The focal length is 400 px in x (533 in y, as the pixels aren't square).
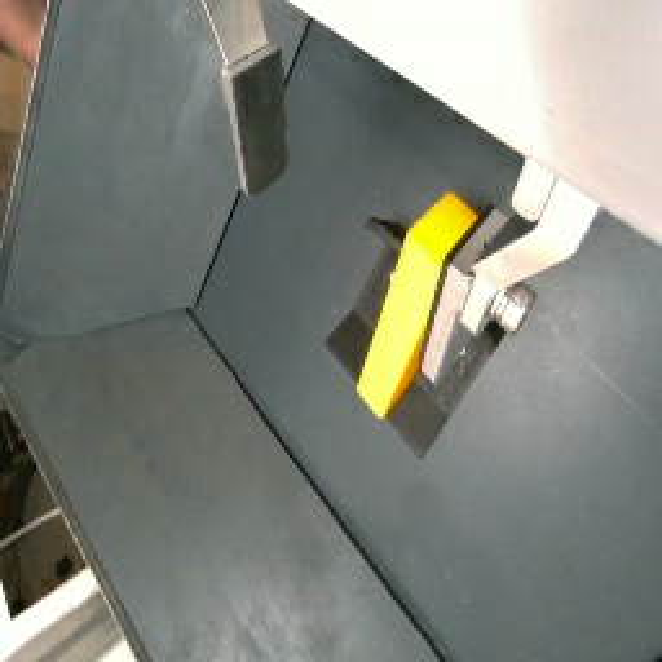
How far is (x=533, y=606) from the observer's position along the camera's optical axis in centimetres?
35.2

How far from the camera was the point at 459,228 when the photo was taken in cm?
25.1

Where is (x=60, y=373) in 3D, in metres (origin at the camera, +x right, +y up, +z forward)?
(-0.317, -0.039, 0.483)

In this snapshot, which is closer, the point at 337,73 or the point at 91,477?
the point at 337,73

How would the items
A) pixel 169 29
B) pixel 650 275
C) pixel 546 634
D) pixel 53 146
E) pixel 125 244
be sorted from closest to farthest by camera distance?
pixel 650 275
pixel 546 634
pixel 169 29
pixel 53 146
pixel 125 244

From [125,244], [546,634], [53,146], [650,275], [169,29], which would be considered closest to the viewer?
[650,275]

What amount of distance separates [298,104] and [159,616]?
1.354 ft

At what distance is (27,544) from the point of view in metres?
2.343

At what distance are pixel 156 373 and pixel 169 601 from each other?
7.56 inches

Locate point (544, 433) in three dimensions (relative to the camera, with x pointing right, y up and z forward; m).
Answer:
(0.185, -0.064, 0.336)

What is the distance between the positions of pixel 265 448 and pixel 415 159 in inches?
10.98

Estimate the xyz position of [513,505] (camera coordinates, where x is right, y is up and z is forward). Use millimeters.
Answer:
(167, -115, 353)

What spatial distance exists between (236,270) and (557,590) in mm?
399

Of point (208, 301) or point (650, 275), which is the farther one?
point (208, 301)

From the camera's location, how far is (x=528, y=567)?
351 mm

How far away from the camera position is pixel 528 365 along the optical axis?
0.337 meters

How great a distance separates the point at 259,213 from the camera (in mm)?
454

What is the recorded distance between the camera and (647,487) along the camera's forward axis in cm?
30.5

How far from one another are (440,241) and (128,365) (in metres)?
0.402

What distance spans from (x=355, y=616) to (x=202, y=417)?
231mm

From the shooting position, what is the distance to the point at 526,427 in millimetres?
343

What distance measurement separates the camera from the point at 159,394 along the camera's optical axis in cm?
47.7

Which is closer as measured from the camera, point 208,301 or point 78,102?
point 78,102
